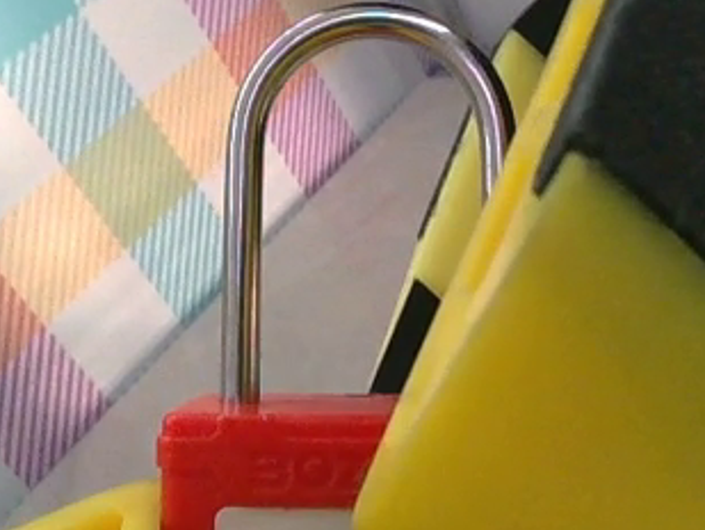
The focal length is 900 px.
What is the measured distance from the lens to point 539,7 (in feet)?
0.420

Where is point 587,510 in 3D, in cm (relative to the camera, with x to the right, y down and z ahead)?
(1.3, 1.3, 5.0)

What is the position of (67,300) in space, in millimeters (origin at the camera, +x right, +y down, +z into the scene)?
(-223, 27, 707)

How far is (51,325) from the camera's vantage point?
0.699 metres

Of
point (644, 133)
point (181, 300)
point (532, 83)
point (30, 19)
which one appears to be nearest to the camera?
point (644, 133)

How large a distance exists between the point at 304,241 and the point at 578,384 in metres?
0.733

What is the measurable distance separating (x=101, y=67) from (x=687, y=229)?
2.365ft

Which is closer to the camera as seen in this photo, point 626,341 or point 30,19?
point 626,341

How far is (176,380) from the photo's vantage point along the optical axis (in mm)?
701

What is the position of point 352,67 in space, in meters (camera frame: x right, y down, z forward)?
(0.000, -0.199, 0.889)

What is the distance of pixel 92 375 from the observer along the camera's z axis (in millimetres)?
726

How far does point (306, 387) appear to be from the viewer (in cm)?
62.0

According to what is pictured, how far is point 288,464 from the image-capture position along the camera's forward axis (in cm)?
7.9

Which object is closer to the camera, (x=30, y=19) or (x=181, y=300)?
(x=30, y=19)

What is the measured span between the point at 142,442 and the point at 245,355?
60.1cm

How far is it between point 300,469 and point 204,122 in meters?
0.724

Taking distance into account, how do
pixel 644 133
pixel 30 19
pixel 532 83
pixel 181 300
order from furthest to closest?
pixel 181 300 > pixel 30 19 > pixel 532 83 > pixel 644 133

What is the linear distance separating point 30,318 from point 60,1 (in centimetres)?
24.5

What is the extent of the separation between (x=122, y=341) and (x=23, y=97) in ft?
0.688

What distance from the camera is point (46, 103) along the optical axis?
0.681m

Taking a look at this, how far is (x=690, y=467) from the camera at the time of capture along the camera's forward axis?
46mm

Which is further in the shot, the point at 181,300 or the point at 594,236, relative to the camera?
the point at 181,300

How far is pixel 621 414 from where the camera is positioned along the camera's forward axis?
0.151 feet
